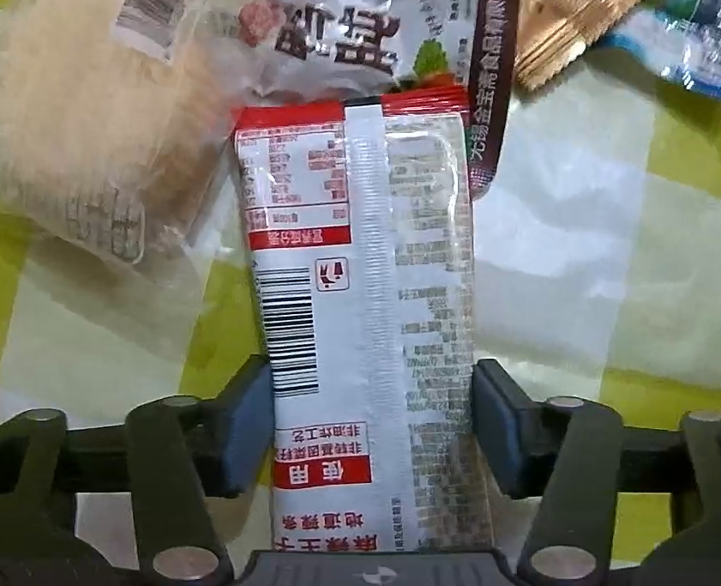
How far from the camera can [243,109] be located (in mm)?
153

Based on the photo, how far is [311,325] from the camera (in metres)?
0.15

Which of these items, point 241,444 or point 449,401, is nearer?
point 241,444

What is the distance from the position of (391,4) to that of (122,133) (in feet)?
0.25

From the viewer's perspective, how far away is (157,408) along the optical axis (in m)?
0.10

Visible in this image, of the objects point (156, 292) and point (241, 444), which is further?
point (156, 292)

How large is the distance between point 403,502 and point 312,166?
3.26 inches

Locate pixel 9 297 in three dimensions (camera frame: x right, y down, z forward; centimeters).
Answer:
(-10.1, 0.3, 16.5)

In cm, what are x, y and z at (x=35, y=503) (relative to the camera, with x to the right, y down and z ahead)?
(-4.1, 2.7, 7.0)

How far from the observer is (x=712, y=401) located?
0.16m

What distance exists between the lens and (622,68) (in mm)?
167

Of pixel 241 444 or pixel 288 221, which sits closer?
pixel 241 444

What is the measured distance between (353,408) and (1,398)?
0.10 metres

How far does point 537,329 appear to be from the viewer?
16.3 centimetres

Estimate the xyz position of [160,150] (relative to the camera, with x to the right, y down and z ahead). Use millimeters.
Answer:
(-42, -29, 128)

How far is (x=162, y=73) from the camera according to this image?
0.409ft

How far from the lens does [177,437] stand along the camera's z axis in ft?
0.30

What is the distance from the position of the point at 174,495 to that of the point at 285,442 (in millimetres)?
72

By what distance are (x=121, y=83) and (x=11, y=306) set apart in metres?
0.08

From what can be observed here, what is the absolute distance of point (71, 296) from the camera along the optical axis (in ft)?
0.54

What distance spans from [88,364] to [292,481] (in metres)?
0.07
